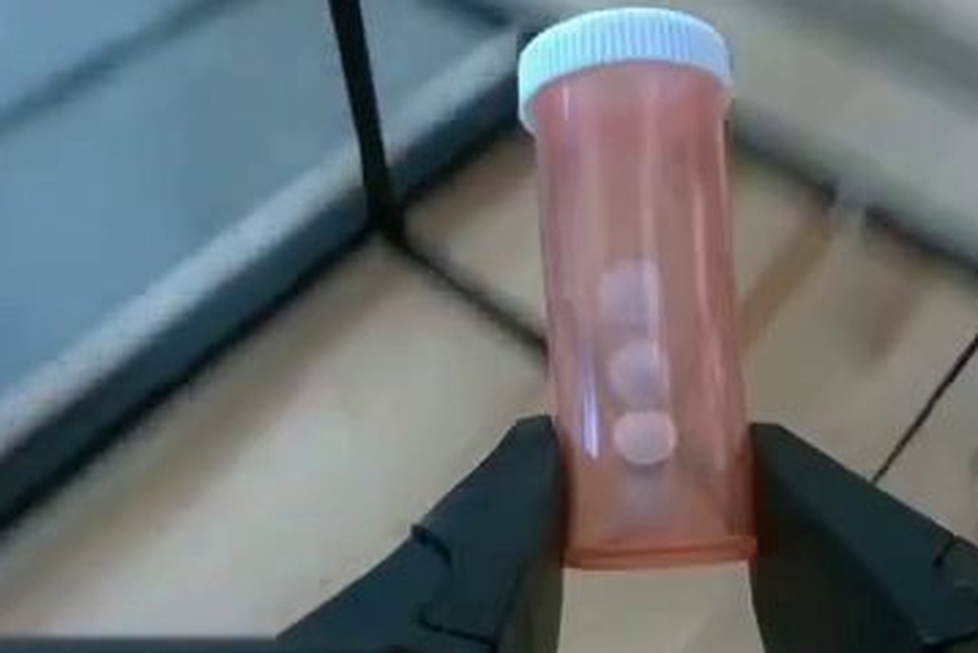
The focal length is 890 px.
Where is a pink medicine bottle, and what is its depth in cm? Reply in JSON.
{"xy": [651, 307], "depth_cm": 10.1}
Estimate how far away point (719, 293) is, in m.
0.10
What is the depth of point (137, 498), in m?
0.28
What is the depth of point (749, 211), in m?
0.36
